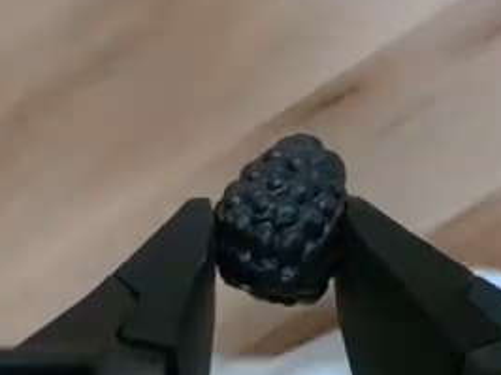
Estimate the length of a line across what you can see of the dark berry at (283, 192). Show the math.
Real span: about 2.8 cm
Opposite edges: (265, 299), (293, 134)
Apparent span = sqrt((293 - 265)^2 + (299 - 134)^2) = 167 px
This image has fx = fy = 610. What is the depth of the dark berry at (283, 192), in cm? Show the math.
Distance = focal length * real span / apparent span = 610 * 2.8 / 167 = 10.2 cm
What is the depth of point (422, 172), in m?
0.137
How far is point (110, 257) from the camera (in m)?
0.133
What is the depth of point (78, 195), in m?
0.128
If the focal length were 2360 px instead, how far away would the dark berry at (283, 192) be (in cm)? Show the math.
Distance = focal length * real span / apparent span = 2360 * 2.8 / 167 = 39.6 cm
